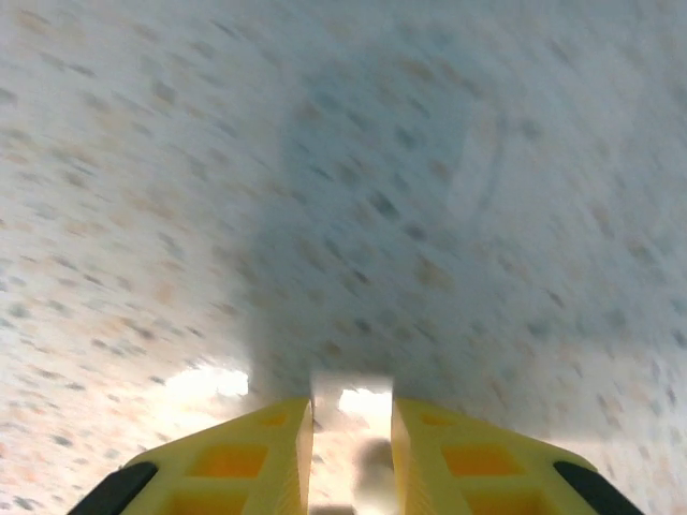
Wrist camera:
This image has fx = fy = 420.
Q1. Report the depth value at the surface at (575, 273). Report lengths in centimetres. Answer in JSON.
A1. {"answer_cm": 8.0}

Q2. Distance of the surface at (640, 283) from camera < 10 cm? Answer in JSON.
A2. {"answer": true}

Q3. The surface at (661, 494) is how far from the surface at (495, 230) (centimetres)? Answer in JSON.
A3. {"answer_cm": 7.5}

